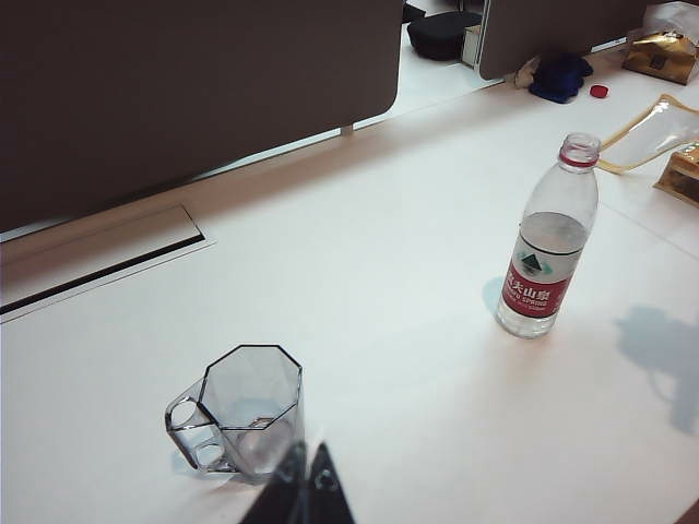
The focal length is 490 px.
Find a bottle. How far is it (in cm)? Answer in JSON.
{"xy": [546, 257], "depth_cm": 46.4}
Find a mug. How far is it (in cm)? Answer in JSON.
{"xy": [243, 409], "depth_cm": 45.9}
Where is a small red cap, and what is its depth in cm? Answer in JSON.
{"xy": [597, 91], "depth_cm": 100.2}
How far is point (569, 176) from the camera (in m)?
0.424
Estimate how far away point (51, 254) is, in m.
0.654
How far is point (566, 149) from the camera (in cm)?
41.8
